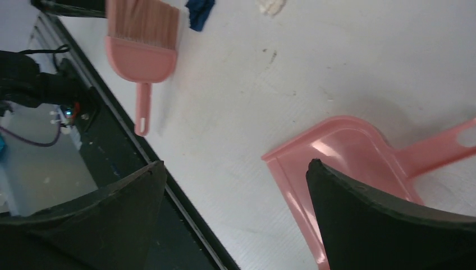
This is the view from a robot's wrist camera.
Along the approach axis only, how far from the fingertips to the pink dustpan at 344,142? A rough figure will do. About 8 centimeters, forward only.
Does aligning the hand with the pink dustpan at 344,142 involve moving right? Yes.
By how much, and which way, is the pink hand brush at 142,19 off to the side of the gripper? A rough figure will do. Close to 12 centimeters left.
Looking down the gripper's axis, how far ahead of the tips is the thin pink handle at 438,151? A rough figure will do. Roughly 3 centimeters ahead of the tips.
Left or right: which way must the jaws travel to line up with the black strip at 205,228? From what I can see, left.
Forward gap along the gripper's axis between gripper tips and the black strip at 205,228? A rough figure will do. About 4 centimeters, forward only.
